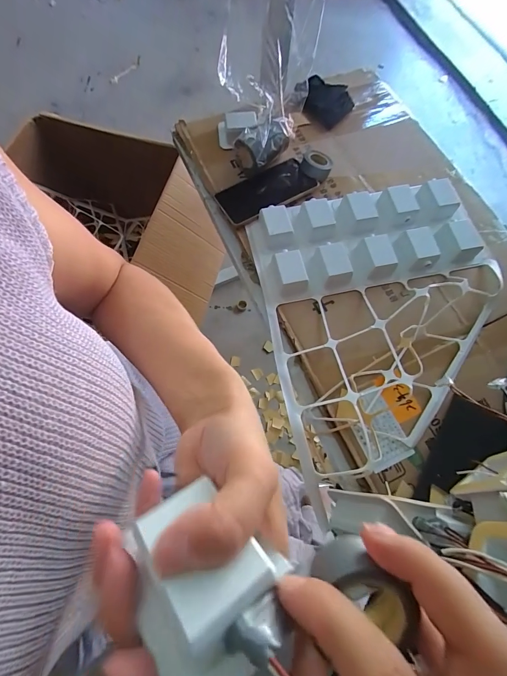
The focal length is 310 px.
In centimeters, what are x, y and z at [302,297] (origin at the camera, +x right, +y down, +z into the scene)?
(7.2, -6.1, 46.7)

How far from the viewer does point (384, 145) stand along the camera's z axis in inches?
22.49

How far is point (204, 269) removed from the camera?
2.562ft

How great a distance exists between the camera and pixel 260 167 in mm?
526

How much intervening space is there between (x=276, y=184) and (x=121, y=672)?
73.4 centimetres

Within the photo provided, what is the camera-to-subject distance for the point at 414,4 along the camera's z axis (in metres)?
1.76

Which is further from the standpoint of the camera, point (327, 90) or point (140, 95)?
point (140, 95)

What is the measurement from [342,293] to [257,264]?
138 millimetres

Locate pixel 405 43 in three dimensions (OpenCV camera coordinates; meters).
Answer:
(0.678, -1.312, 1.403)

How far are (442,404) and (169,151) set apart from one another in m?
0.81

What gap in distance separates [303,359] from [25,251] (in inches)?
13.51

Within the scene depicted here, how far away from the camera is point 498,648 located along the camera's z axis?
9.9 cm

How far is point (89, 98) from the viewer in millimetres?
1495

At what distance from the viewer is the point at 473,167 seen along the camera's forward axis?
1.40 metres

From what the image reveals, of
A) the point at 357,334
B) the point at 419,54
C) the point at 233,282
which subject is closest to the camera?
the point at 357,334

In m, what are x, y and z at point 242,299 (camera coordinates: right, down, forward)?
(-0.039, -0.142, 1.155)

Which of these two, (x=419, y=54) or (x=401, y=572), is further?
(x=419, y=54)

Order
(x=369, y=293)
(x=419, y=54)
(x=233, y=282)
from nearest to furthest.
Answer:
(x=369, y=293) < (x=233, y=282) < (x=419, y=54)

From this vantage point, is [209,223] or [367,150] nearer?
[367,150]

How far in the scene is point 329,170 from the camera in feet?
1.74

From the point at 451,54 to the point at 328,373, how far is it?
175.4 cm

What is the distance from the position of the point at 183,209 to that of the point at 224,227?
0.926 feet

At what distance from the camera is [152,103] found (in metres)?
1.58
